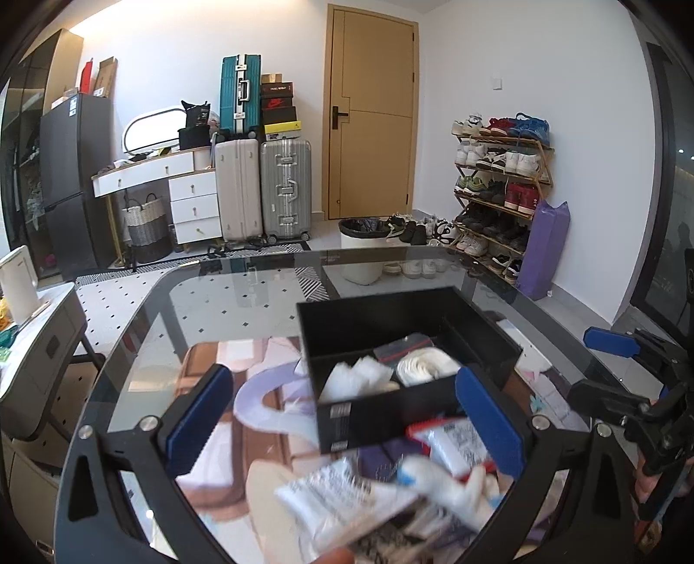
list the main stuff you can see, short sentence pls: There's an open black box, plastic packets, a glass-topped table, suitcases, a white desk with drawers, a fridge, a bin, a wooden door and a rack of shoes.
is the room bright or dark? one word Bright
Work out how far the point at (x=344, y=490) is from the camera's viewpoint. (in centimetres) The depth at the point at (x=344, y=490) is 13.7 cm.
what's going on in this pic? A gripper is over a glass-topped table holding an open box and some packets, in a room with suitcases, a door and a shoe rack behind.
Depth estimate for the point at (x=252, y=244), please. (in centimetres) Relative to the camera, the point at (x=252, y=244) sits at a depth of 181.9 cm.
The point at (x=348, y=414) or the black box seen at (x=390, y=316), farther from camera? Of the point at (x=348, y=414) and the black box seen at (x=390, y=316), the camera is farther from the black box seen at (x=390, y=316).
